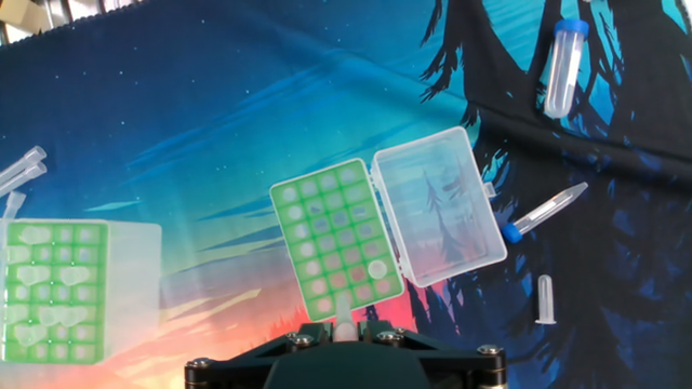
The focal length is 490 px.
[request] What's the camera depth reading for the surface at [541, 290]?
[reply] That's 0.545 m.
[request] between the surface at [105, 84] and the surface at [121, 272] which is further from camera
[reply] The surface at [105, 84], it's more distant.
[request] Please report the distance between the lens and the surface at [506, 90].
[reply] Its depth is about 0.555 m.
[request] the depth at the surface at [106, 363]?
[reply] It's about 0.554 m away.
